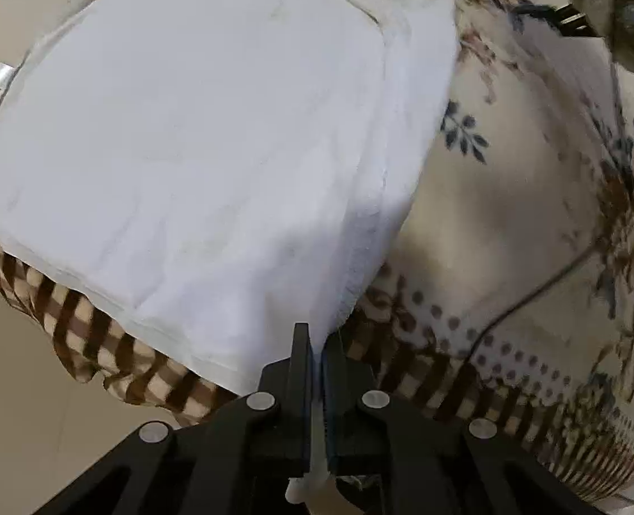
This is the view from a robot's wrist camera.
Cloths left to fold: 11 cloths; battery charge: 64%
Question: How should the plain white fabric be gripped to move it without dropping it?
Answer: Pinch its edge firmly and lift gently

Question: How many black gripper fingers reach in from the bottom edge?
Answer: Two

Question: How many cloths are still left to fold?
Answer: There are 11 cloths left to fold.

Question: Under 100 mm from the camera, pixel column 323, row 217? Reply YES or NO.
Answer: NO

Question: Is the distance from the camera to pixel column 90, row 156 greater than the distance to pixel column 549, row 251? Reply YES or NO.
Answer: NO

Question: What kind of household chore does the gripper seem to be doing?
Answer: Folding or handling laundry

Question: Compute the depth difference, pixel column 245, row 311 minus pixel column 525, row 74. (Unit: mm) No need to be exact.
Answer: -85 mm

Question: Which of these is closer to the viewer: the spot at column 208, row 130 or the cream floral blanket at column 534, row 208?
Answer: the spot at column 208, row 130

